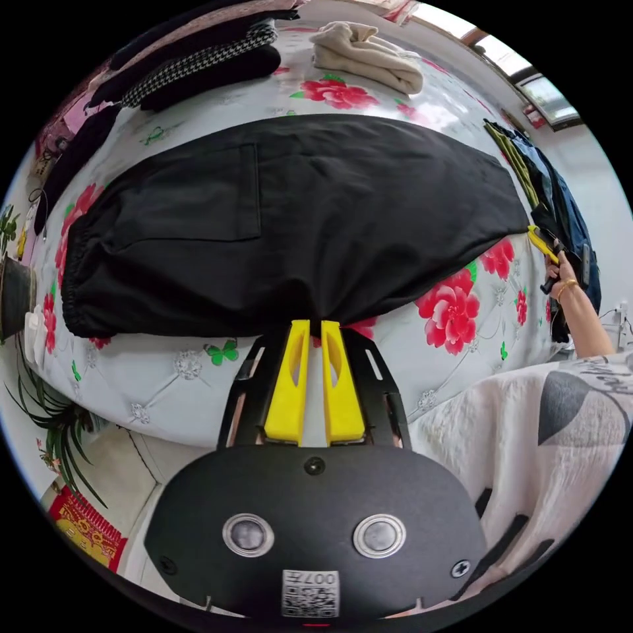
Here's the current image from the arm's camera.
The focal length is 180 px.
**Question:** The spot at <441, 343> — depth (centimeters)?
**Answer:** The spot at <441, 343> sits 25.0 centimeters from the camera.

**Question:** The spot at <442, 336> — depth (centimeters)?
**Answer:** The spot at <442, 336> sits 25.0 centimeters from the camera.

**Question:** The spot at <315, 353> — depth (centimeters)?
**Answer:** The spot at <315, 353> sits 20.8 centimeters from the camera.

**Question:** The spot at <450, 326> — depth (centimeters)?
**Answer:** The spot at <450, 326> sits 25.3 centimeters from the camera.

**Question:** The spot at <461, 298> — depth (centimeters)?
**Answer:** The spot at <461, 298> sits 25.5 centimeters from the camera.

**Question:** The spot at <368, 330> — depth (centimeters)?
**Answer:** The spot at <368, 330> sits 22.9 centimeters from the camera.

